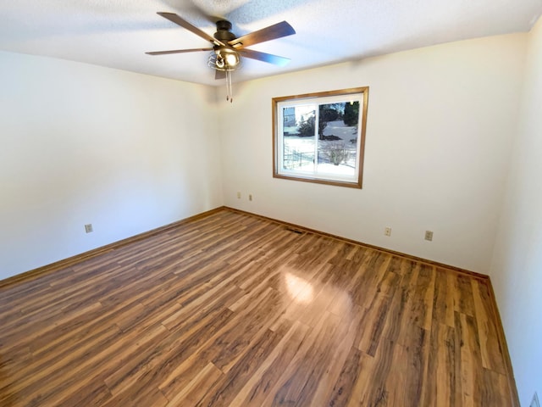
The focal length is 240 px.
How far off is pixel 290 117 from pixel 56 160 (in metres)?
2.99

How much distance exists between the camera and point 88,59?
2627 mm

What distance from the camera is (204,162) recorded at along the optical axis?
4.34m

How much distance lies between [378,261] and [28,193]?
3.94 metres

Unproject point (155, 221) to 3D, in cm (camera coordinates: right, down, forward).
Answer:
(-181, 29, 377)

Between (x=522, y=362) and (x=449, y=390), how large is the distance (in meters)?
0.43

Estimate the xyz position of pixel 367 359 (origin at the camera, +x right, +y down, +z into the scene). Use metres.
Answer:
(0.65, 1.04, 1.60)

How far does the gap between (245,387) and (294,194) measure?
269cm

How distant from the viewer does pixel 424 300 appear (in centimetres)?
215

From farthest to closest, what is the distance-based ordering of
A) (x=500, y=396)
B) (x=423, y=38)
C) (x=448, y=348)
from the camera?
(x=423, y=38) > (x=448, y=348) > (x=500, y=396)

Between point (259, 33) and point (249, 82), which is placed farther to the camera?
point (249, 82)

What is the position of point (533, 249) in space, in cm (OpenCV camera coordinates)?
(156, 28, 143)

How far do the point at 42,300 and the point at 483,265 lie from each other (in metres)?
4.32

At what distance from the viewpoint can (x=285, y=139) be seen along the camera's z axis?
381cm

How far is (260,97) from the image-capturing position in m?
3.79

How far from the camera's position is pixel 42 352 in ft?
5.57

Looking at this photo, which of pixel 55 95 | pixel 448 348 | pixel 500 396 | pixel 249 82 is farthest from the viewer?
pixel 249 82

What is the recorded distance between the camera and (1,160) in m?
2.37

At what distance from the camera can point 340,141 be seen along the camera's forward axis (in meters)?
3.22

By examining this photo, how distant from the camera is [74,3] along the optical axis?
5.02 ft

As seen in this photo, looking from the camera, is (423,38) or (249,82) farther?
(249,82)

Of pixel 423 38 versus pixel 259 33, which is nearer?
pixel 259 33

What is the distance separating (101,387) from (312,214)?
2.89 meters
